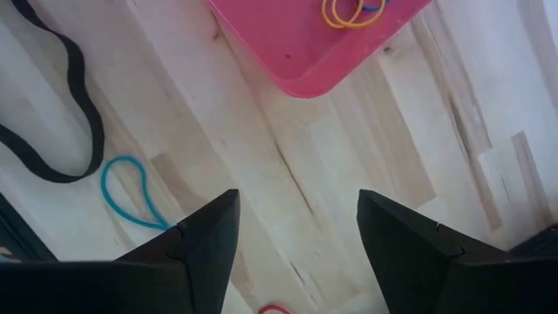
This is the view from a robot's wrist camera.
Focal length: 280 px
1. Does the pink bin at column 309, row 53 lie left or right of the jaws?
right
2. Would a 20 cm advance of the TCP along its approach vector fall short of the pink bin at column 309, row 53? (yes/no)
no
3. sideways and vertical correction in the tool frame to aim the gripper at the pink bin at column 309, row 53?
1.1 cm to the right and 5.3 cm up
